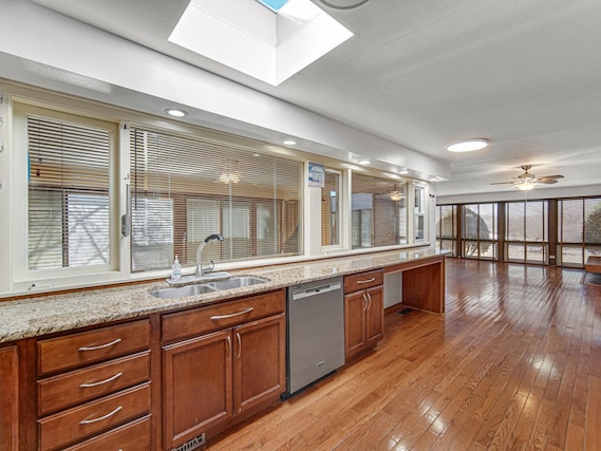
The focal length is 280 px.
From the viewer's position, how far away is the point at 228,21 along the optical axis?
6.19 ft

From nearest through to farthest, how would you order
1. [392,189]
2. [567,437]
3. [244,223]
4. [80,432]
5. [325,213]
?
[80,432] → [567,437] → [244,223] → [325,213] → [392,189]

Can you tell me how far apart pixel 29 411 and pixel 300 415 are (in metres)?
1.49

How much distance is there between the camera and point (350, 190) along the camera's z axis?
3.78 metres

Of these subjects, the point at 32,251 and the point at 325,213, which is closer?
the point at 32,251

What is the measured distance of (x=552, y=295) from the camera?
511 cm

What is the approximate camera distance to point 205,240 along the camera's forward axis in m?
2.37

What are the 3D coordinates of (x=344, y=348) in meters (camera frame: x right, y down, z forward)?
(0.41, 1.12, 2.57)

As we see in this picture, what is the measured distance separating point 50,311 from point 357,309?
2.24 m

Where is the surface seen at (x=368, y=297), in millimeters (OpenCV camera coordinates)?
(682, 720, 2815)

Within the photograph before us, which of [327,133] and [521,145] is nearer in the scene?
[327,133]

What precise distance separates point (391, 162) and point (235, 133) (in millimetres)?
2113

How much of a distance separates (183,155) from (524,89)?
2812 millimetres

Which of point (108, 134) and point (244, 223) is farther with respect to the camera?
point (244, 223)

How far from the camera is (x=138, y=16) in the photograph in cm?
148

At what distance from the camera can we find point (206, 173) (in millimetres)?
2553

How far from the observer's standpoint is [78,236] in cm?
194

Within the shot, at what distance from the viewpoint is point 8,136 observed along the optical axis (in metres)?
1.67

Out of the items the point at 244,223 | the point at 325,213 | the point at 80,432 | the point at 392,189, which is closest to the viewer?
the point at 80,432

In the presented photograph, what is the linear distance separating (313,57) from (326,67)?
129 mm

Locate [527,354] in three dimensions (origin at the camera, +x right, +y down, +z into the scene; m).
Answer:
(2.32, 1.32, 2.82)

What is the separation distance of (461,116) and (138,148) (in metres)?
2.93

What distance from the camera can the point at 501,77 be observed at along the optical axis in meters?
2.02
